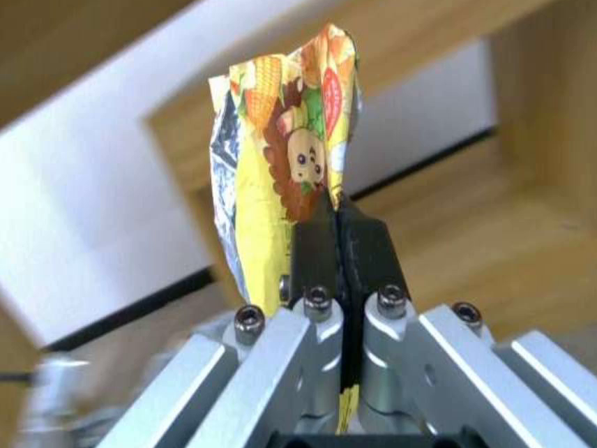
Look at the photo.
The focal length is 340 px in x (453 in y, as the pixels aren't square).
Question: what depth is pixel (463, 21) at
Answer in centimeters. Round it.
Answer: approximately 32 cm

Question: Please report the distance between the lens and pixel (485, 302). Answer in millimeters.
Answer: approximately 507 mm

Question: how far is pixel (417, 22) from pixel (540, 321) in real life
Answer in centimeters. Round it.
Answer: approximately 37 cm

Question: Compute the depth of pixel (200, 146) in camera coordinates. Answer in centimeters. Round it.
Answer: approximately 37 cm

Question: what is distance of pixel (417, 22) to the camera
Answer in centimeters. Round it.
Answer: approximately 32 cm

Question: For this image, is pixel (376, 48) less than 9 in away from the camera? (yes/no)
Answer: no

